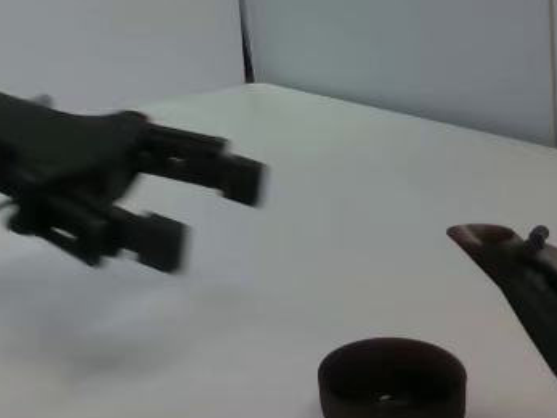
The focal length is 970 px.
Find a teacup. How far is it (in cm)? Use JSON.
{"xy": [392, 391], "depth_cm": 37.8}
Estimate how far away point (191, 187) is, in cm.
68.1
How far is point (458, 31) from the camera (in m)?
0.74
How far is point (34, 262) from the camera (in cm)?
56.6
